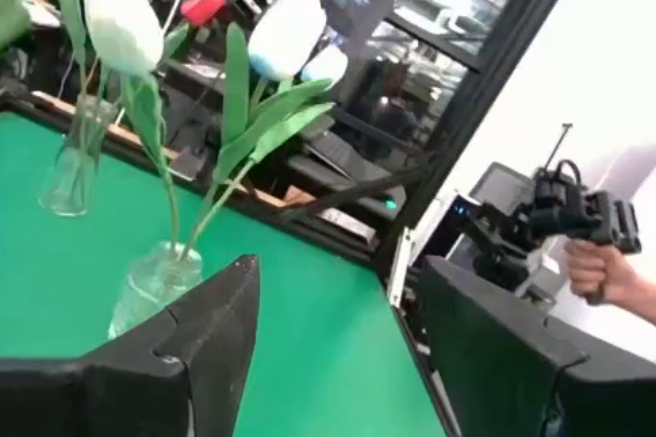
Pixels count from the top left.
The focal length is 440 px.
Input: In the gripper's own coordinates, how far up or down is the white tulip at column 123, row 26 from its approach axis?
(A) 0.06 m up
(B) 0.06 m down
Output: A
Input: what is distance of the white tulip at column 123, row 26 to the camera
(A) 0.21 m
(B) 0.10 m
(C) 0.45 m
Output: A
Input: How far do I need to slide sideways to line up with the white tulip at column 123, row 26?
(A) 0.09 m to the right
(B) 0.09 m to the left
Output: B
